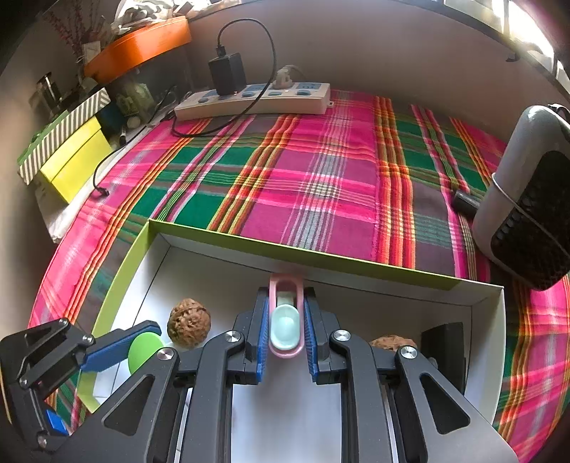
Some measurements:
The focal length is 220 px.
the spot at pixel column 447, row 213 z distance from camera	15.2 cm.
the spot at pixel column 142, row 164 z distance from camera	25.0 cm.
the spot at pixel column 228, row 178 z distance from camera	19.9 cm.
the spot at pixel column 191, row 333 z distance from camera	10.4 cm.
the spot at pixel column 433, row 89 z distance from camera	24.9 cm.
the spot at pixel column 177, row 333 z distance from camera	10.4 cm.
